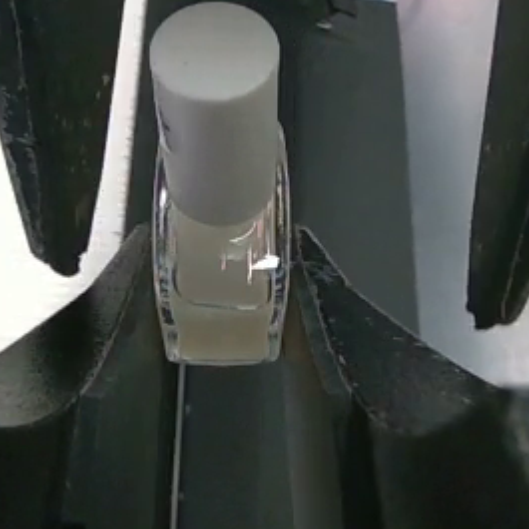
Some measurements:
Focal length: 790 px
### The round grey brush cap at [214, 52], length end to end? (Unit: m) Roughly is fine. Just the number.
0.03

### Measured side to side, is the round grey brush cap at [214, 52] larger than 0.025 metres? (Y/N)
N.

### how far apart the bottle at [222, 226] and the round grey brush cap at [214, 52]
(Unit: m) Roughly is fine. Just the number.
0.03

